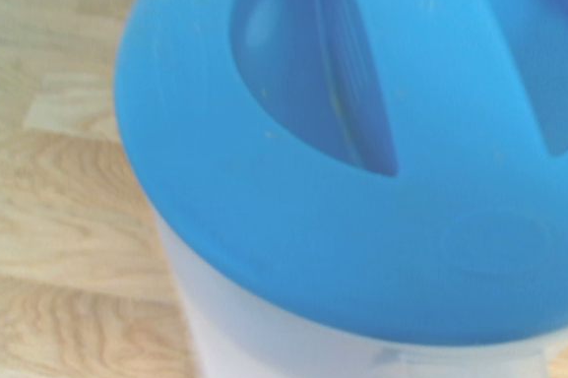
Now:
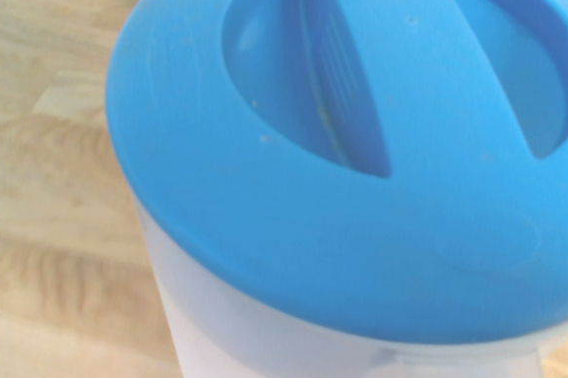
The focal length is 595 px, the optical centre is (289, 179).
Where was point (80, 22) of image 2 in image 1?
[61, 10]
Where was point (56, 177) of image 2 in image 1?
[58, 204]
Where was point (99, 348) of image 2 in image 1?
out of view
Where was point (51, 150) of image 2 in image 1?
[48, 172]
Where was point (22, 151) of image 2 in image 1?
[17, 176]
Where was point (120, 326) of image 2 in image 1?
[146, 372]
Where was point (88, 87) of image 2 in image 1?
[79, 90]
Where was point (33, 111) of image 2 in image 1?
[23, 127]
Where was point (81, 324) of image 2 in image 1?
[104, 373]
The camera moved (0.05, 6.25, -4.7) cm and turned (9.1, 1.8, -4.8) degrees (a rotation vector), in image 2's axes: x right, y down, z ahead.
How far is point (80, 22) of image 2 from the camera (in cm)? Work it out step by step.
Match in image 1: (61, 10)
Lens distortion: small
Without the rotation = (61, 10) rotated by (-9.1, -1.8, 4.8) degrees = (58, 88)
Shift in y = 88 − 22 = 66 px
Pixels from centre = 88 − 179 = -91 px
Depth = (focal length × move down − pixels from centre × move ahead) ÷ shift = (595 × 6.25 − (-91) × (-4.7)) ÷ 66 = (3718.75 − 427.7) ÷ 66 = 3291.05 ÷ 66 = 49.9 cm
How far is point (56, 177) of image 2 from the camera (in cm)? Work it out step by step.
Match in image 1: (58, 204)
Lens distortion: small
Without the rotation = (58, 204) rotated by (-9.1, -1.8, 4.8) degrees = (27, 280)
Shift in y = 280 − 177 = 103 px
Pixels from centre = 280 − 179 = 101 px
Depth = (focal length × move down − pixels from centre × move ahead) ÷ shift = (595 × 6.25 − 101 × (-4.7)) ÷ 103 = (3718.75 − (-474.7)) ÷ 103 = 4193.45 ÷ 103 = 40.7 cm
